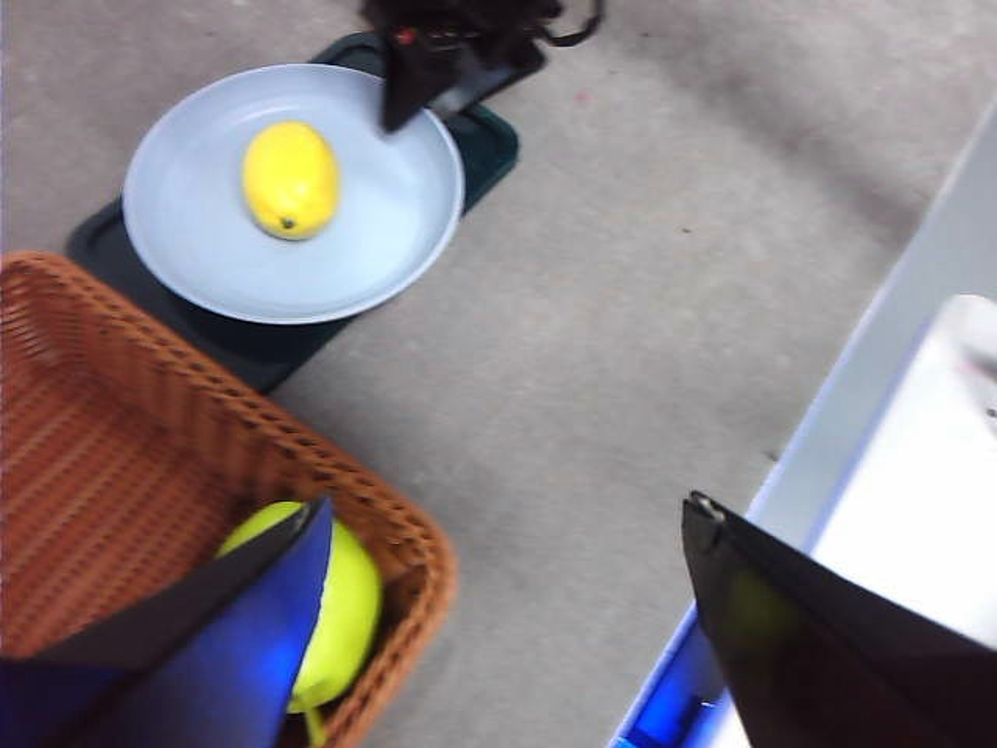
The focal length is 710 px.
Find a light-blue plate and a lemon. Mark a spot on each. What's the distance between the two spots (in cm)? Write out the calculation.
Light-blue plate: at (195, 234), depth: about 43.8 cm
Lemon: at (288, 164), depth: about 40.8 cm
Gap in the image plane: about 7.5 cm
Depth gap = 43.8 - 40.8 = 3.0 cm
Total distance = sqrt(gap in the image plane^2 + depth gap^2) = sqrt(7.5^2 + 3.0^2) = 8.1 cm
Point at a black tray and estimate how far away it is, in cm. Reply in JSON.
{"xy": [260, 354], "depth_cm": 41.3}
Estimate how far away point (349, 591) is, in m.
0.295
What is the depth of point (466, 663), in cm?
35.6
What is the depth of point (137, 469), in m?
0.377
